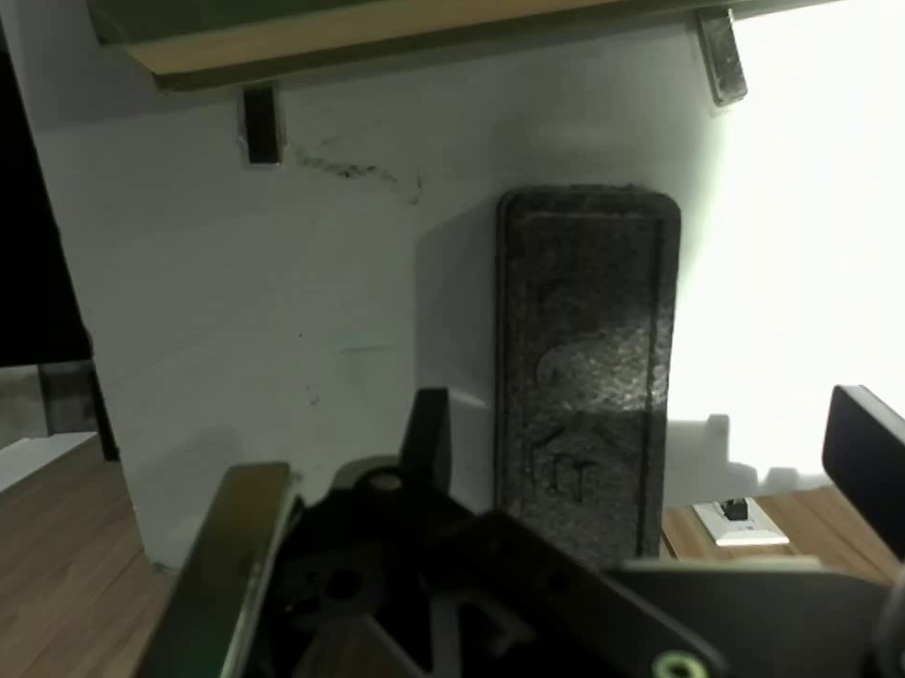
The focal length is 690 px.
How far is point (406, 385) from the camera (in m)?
0.234
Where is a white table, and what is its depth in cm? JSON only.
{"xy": [338, 274], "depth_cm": 22.6}
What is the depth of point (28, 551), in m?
0.831
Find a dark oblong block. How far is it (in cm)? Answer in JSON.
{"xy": [586, 358], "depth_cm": 22.2}
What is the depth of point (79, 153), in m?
0.219
